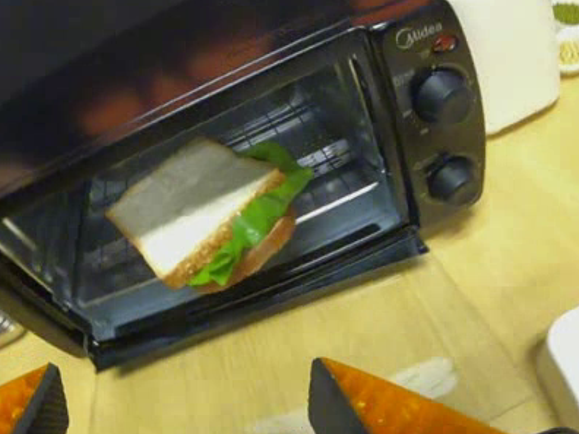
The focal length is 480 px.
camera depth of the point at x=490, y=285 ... 309 millimeters.
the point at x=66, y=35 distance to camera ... 605 millimeters.
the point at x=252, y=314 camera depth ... 347 millimeters.
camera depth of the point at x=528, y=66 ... 359 millimeters.
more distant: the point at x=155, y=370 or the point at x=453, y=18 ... The point at x=155, y=370.
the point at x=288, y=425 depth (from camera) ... 275 millimeters.
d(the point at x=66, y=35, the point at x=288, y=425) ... 653 millimeters.
